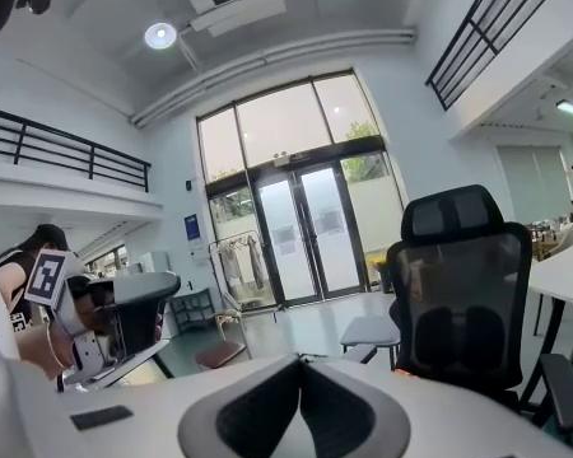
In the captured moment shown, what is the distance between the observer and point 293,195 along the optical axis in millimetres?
3409

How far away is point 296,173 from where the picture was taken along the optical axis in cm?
343.3

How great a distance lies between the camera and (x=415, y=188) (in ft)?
8.91

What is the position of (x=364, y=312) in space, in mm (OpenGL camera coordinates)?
(1049, -1099, -2274)

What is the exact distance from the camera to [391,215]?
10.053 ft

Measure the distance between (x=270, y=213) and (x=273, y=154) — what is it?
1115 mm

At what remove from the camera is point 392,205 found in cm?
307.7

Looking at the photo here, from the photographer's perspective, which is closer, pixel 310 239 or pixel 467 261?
pixel 467 261

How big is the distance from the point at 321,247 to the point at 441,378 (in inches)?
110.45

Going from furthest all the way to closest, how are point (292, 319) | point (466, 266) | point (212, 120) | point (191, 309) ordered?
point (212, 120), point (191, 309), point (292, 319), point (466, 266)

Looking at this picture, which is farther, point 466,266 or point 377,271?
point 377,271

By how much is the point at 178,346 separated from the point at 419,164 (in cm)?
488.4

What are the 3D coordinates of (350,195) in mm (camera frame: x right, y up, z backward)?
(1109, 606, -3247)

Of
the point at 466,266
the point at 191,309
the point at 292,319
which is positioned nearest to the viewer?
the point at 466,266

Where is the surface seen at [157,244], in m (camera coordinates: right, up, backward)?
(-2.676, -0.260, -3.590)

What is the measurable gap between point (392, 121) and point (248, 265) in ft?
11.70

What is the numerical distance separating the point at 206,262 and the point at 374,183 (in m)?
3.31

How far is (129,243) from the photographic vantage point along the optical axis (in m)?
3.78

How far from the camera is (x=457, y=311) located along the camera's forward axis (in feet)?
1.51

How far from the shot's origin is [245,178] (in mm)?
3566

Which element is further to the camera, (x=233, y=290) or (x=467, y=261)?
(x=233, y=290)

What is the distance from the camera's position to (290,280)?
331.7 cm

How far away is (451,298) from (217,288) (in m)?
3.41
